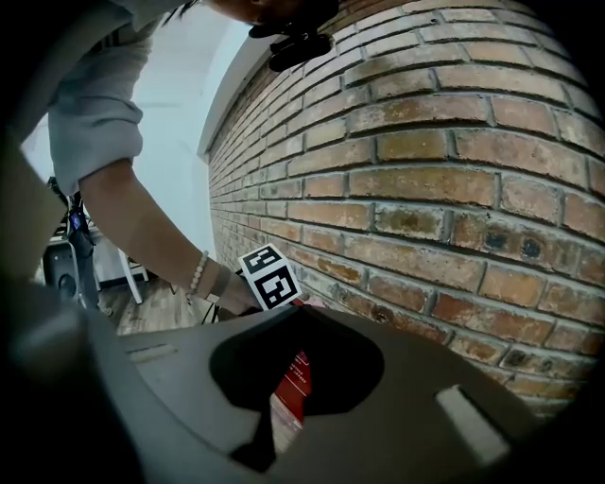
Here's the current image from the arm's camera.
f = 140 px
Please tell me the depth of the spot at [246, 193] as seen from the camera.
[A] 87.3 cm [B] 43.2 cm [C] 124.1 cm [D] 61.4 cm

D

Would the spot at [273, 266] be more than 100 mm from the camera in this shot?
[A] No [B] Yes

B

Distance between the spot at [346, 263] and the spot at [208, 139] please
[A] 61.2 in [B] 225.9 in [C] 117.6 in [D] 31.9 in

A

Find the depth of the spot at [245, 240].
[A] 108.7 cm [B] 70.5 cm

B

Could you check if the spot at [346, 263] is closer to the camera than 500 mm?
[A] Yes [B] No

A

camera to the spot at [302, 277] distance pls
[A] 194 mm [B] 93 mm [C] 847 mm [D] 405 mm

D

